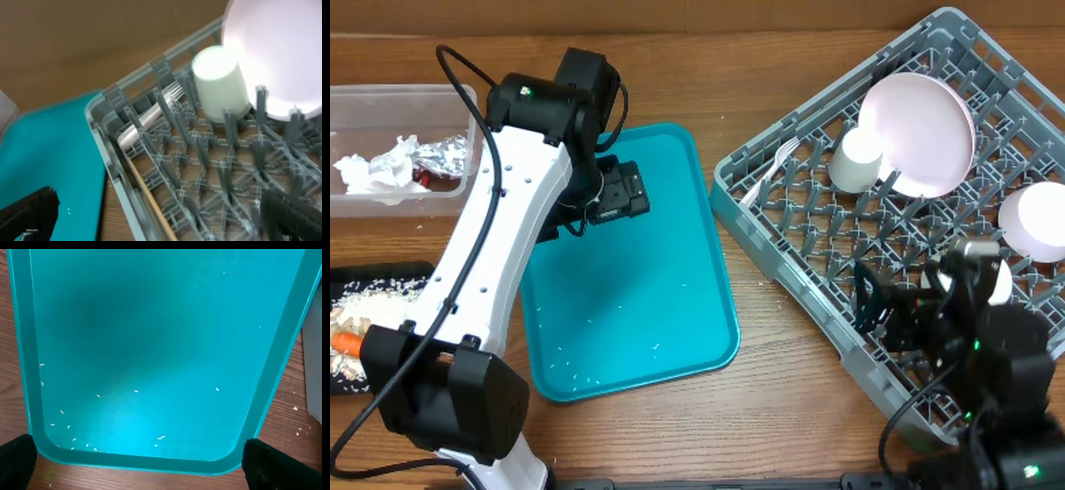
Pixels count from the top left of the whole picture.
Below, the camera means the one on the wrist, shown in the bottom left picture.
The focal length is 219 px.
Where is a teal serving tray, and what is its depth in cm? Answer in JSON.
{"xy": [139, 328], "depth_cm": 24.6}
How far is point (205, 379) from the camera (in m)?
0.269
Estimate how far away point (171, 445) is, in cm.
31.1
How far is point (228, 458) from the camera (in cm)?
31.6
